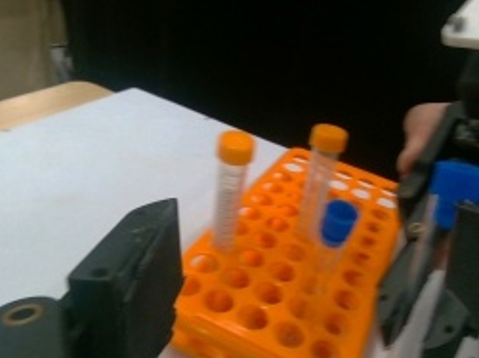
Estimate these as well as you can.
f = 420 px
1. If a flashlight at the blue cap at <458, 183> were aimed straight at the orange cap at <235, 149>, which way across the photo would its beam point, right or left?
Left.
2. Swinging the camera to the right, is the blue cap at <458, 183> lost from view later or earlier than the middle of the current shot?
Later.
